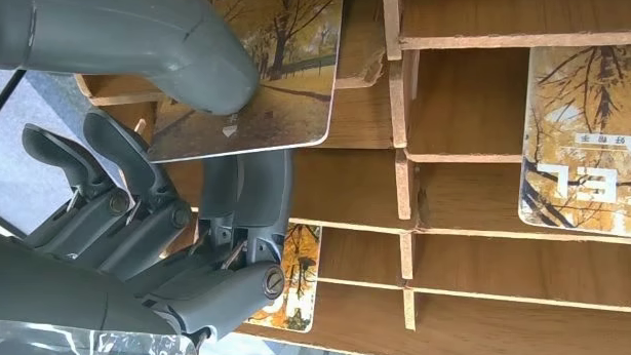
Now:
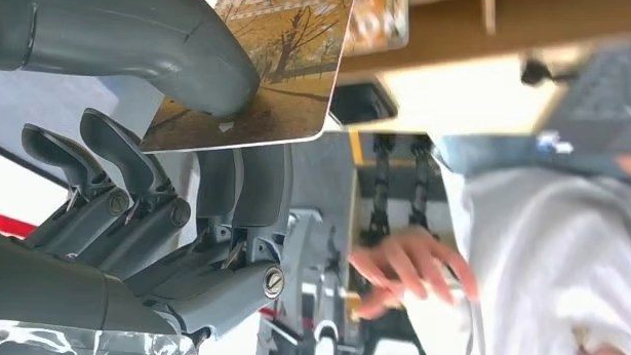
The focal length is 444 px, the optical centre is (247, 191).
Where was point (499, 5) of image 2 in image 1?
[424, 313]
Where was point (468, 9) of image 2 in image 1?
[391, 310]
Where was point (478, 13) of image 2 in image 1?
[401, 318]
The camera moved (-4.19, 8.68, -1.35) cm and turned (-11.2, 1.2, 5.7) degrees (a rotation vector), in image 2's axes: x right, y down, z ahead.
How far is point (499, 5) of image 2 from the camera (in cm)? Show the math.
Match in image 1: (424, 313)
Lens distortion: small
Without the rotation = (424, 313) rotated by (11.2, -1.2, -5.7) degrees = (415, 206)
Shift in y = 206 - 5 = 201 px
Pixels from centre = 206 - 191 = 15 px
Depth = (focal length · move down - pixels from centre · move ahead) / shift = (444 · 8.68 - 15 · (-1.35)) / 201 = (3853.92 - (-20.25)) / 201 = 3874.17 / 201 = 19.3 cm
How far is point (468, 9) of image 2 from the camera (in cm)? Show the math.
Match in image 1: (391, 310)
Lens distortion: small
Without the rotation = (391, 310) rotated by (11.2, -1.2, -5.7) degrees = (383, 206)
Shift in y = 206 - 9 = 197 px
Pixels from centre = 206 - 191 = 15 px
Depth = (focal length · move down - pixels from centre · move ahead) / shift = (444 · 8.68 - 15 · (-1.35)) / 197 = (3853.92 - (-20.25)) / 197 = 3874.17 / 197 = 19.7 cm
